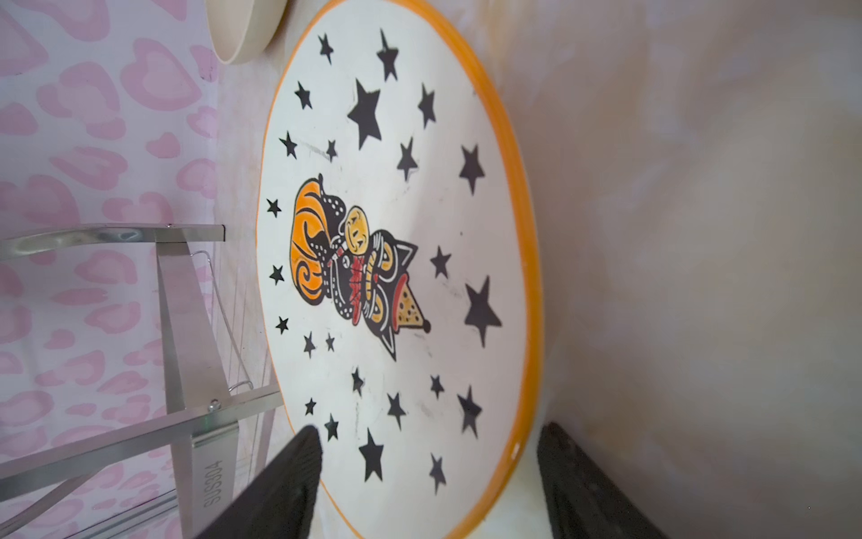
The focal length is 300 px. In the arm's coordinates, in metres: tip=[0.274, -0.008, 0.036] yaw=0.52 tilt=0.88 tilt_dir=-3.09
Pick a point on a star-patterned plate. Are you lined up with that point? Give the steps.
Star-patterned plate: at (396, 233)
Spot straight below the gripper: (455, 424)
Offset right in the picture ≈ -0.039 m
Offset up in the picture ≈ 0.060 m
Picture right, in the arm's axes = (cos(yaw), sin(yaw)) = (cos(0.52), sin(0.52)) = (0.868, 0.497)
Picture up, in the arm's axes = (-sin(yaw), cos(yaw)) = (-0.497, 0.868)
Move = offset right × picture right + offset up × picture up = -0.039 × (0.868, 0.497) + 0.060 × (-0.497, 0.868) = (-0.064, 0.033) m
Goal = tip + move = (0.274, -0.008) + (-0.064, 0.033) = (0.210, 0.025) m
Distance to move = √((-0.064)² + 0.033²) = 0.072 m
Lined up (within 0.02 m)? 0.072 ≥ 0.02, so no
